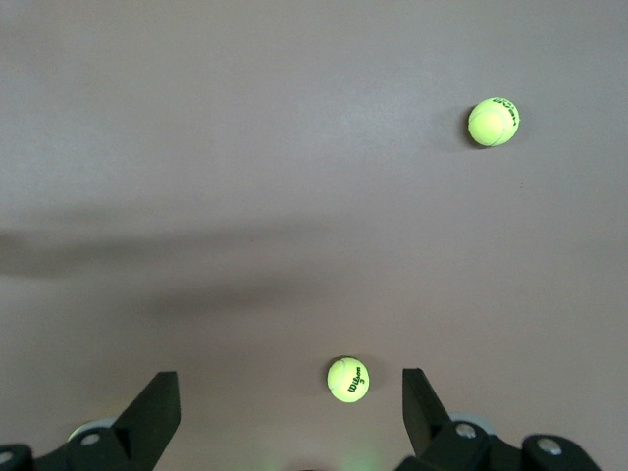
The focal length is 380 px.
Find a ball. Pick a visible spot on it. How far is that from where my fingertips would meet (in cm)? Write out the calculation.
Where the fingertips would meet: pixel (291, 375), depth ≈ 16.4 cm
Ball: pixel (494, 120), depth ≈ 51.7 cm
Forward = object depth - fingertip depth = 51.7 - 16.4 = 35.3 cm
Right of the fingertips ≈ 25.4 cm
Down from the fingertips ≈ -22.0 cm
Distance = √(forward² + right² + down²) = √(35.3² + 25.4² + (-22.0)²) = 48.7 cm
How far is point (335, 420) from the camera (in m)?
0.672
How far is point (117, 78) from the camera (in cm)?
56.8
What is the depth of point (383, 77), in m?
0.562
